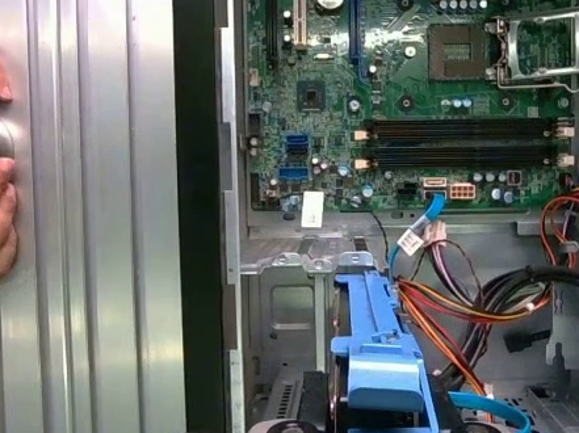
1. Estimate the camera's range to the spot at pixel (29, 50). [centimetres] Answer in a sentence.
The z-distance from the camera to the spot at pixel (29, 50) is 42.3 centimetres.
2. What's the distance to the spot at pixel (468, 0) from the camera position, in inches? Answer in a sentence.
Seen from the camera, the spot at pixel (468, 0) lies at a depth of 14.4 inches.
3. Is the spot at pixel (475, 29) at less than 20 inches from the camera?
yes
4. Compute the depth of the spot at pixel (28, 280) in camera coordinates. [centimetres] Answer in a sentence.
The spot at pixel (28, 280) is at a depth of 43.8 centimetres.
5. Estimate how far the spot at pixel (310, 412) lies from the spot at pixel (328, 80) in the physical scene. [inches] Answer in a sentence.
The distance from the spot at pixel (328, 80) to the spot at pixel (310, 412) is 11.8 inches.
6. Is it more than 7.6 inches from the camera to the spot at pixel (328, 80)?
yes
